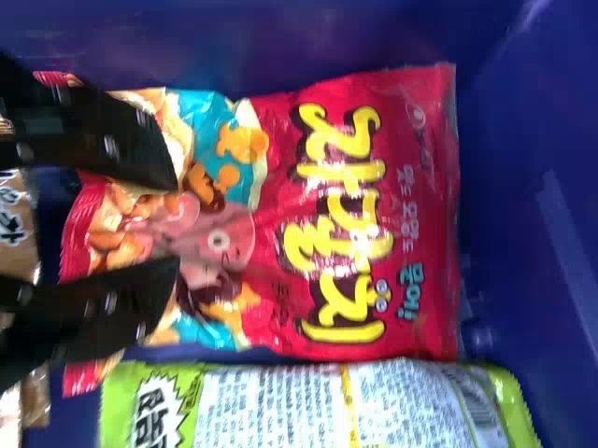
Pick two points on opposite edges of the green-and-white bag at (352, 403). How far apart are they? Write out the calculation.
Real size ≈ 23.8 cm
Edge pixels: (99, 403), (525, 403)
Size in pixels = 525 - 99 = 426 px
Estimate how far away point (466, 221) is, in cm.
24.6
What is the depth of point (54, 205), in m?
0.213
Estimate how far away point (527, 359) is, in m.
0.203
